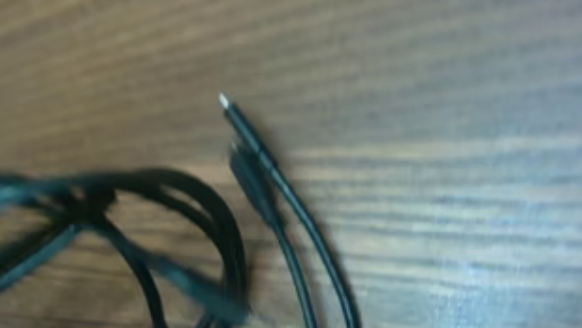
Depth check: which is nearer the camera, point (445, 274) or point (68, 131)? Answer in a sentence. The nearer one is point (445, 274).
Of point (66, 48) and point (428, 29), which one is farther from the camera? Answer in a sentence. Point (66, 48) sits farther back.
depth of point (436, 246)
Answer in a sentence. I'd estimate 22.6 cm.
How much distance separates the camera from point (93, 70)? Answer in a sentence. I'd say 29.6 cm.
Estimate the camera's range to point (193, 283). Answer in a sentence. It's about 25.2 cm away.
